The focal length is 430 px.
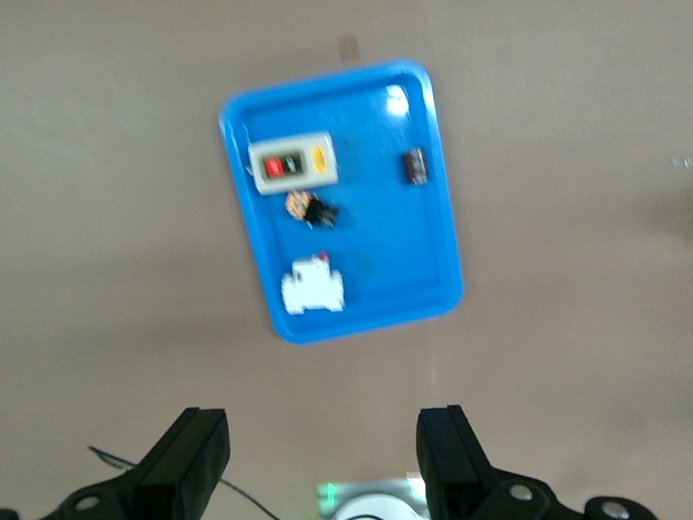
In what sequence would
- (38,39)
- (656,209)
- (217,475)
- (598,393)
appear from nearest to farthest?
(217,475) → (38,39) → (656,209) → (598,393)

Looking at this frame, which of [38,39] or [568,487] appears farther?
[568,487]

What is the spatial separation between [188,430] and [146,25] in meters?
0.535

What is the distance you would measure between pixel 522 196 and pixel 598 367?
300 millimetres

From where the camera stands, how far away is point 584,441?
687 mm

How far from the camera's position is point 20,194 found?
0.566 metres

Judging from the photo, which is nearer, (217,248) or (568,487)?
(217,248)

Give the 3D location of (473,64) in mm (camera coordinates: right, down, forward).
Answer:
(162, -248, 548)

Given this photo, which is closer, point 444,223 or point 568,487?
point 444,223

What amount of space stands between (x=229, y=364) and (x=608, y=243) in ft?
1.885

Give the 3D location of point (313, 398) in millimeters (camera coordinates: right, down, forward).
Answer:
(-51, 210, 651)

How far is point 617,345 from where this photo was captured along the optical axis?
64.8cm

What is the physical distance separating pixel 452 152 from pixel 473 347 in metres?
0.286

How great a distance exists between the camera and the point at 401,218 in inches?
23.25

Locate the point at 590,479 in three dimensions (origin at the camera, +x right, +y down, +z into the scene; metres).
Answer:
(0.408, 0.366, 0.705)

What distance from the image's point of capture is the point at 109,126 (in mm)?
550

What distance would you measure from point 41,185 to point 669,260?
0.874 meters

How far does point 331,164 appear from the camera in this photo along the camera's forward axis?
1.711 feet

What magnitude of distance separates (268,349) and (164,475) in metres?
0.505

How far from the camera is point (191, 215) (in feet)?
1.904

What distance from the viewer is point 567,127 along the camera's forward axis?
57.1 cm

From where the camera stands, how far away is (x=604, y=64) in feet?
1.816

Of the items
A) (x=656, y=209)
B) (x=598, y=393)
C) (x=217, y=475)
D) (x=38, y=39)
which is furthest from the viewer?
(x=598, y=393)
